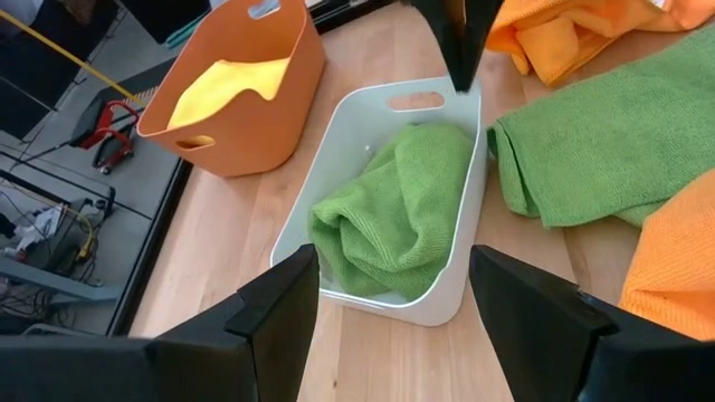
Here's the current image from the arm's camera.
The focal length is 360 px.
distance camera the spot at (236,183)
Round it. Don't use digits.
Twenty inches
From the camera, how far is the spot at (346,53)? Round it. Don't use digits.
Twenty-two inches
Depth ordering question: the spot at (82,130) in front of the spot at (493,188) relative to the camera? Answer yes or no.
No
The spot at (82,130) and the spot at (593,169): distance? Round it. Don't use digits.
One hundred fifty-six inches
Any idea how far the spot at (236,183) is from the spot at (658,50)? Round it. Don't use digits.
Twenty inches
